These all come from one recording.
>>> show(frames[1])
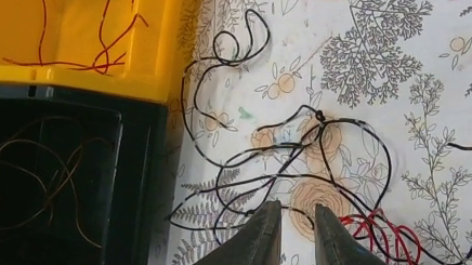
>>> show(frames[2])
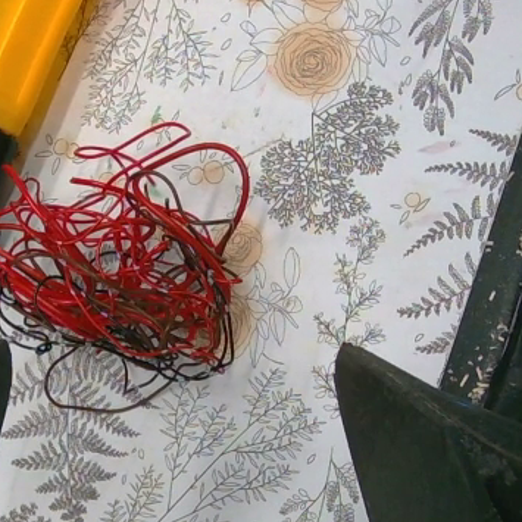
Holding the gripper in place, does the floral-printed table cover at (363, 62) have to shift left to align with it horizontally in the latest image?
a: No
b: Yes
b
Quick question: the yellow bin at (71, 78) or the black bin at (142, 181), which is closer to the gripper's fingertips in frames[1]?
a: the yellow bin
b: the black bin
b
